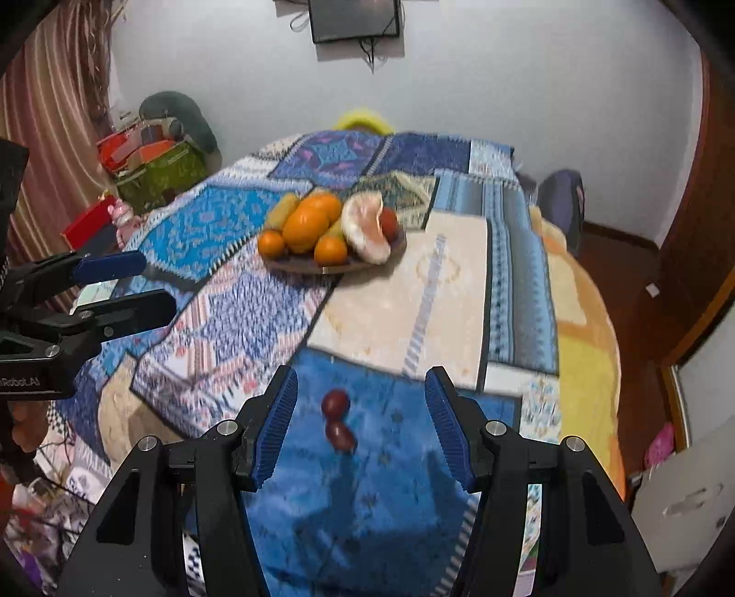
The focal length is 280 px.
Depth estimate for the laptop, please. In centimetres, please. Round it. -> This image doesn't seem to have a laptop in it.
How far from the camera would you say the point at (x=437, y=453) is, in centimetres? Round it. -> 19 cm, roughly.
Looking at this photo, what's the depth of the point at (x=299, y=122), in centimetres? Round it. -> Around 122 cm.
